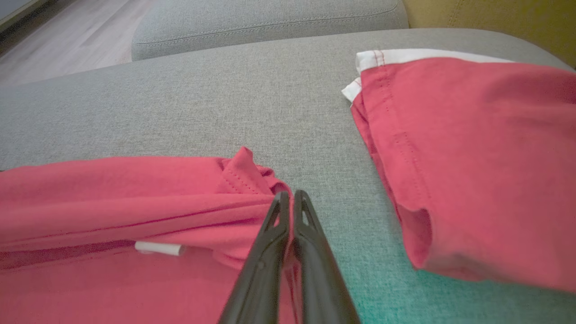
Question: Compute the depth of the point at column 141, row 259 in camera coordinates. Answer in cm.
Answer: 11 centimetres

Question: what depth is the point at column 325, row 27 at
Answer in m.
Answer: 0.37 metres

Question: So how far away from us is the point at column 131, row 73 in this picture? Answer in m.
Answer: 0.25 metres

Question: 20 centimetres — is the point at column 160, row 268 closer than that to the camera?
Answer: yep

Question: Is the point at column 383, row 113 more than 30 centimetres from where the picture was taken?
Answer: nope

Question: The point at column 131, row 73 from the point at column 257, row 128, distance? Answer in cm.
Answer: 20 centimetres

